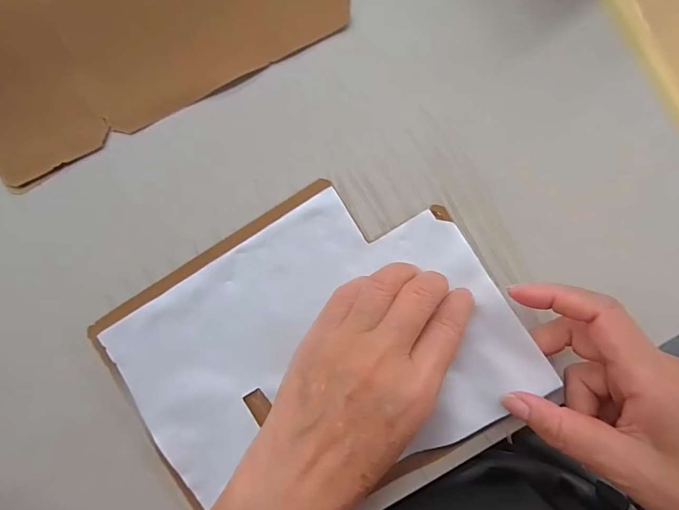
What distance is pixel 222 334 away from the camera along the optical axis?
253 mm

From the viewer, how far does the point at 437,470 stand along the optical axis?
0.256 m

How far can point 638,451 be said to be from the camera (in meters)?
0.184

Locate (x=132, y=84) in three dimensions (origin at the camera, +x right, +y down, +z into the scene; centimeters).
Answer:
(-13.7, -11.2, 25.1)

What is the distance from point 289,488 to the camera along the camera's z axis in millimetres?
178

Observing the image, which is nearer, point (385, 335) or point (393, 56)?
point (385, 335)

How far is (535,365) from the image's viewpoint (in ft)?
0.760

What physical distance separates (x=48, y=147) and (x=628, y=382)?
35.7 cm

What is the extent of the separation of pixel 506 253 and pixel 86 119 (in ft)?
0.943

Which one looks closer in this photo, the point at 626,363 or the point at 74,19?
the point at 626,363

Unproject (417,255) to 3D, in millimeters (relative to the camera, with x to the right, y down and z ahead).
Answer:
(51, 1, 255)

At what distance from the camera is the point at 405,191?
0.255 meters

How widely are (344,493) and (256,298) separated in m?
0.127

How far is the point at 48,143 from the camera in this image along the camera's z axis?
0.796 feet

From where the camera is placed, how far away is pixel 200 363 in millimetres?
249

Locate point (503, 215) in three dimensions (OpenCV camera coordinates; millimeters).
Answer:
(108, -26, 257)

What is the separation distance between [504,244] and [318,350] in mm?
145

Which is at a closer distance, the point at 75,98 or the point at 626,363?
the point at 626,363

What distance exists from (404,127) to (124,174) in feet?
0.641

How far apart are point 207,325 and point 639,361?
0.788 feet

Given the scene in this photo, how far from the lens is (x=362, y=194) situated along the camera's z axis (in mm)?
255
